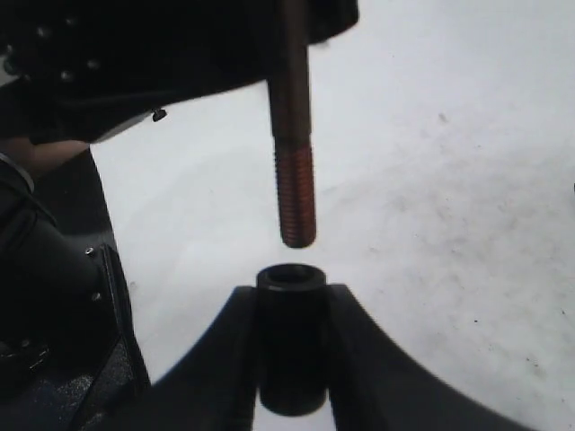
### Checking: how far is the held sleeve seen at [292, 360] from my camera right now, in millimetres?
The camera is 105 millimetres from the held sleeve seen at [292, 360].

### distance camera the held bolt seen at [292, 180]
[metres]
0.106 metres from the camera.

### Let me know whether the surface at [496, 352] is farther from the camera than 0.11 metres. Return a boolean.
true

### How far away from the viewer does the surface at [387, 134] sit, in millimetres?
Somewhere near 426 millimetres.

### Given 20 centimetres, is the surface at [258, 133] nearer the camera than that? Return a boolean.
false

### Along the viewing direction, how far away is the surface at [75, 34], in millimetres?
118 millimetres, roughly.

